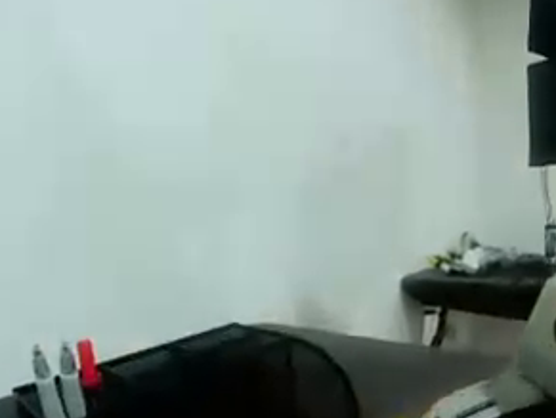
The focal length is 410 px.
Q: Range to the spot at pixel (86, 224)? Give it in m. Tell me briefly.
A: Estimated at 0.515 metres.
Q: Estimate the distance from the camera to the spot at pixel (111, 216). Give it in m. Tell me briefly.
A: 0.545 metres or so.
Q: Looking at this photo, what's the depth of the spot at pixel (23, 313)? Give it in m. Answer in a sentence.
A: That's 0.433 metres.
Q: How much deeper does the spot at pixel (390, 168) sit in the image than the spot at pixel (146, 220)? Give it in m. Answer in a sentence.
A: Depth difference is 0.563 metres.
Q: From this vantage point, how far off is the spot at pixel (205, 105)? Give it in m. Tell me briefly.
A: Around 0.676 metres.
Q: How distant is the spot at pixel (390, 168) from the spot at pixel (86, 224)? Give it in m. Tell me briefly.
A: Looks like 0.879 metres.
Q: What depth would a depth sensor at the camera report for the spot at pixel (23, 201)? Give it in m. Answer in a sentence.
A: Its depth is about 0.444 metres.
